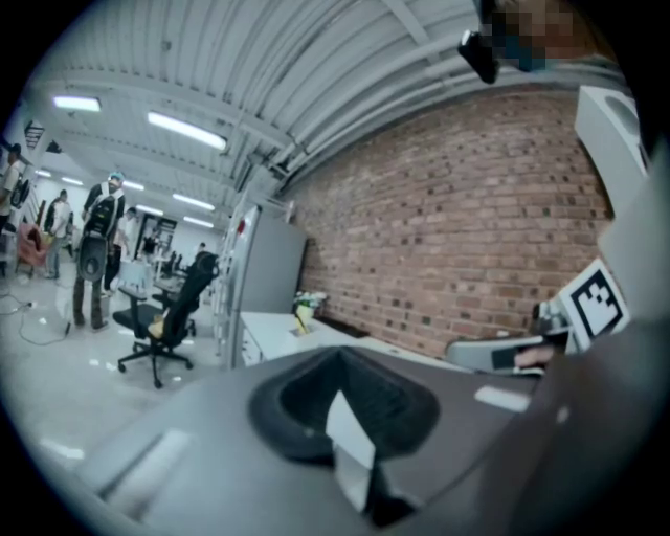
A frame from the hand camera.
**Please verify whether the lens is less than 3 m from point (276, 160). Yes or no?**
yes

**From the camera, how far is point (454, 292)?**
Around 0.60 m.

**Need depth of point (272, 152) from the camera.**
It's about 2.05 m away.

**What depth does the camera see point (309, 174) at?**
About 1.96 m from the camera.

**Relative to point (426, 253), how far back does point (292, 282) sit?**
About 0.67 m further away.

**Find the depth of point (415, 194).**
Roughly 0.83 m from the viewpoint.

**How distant is point (272, 152) from point (454, 292)?**
It comes to 2.85 m.

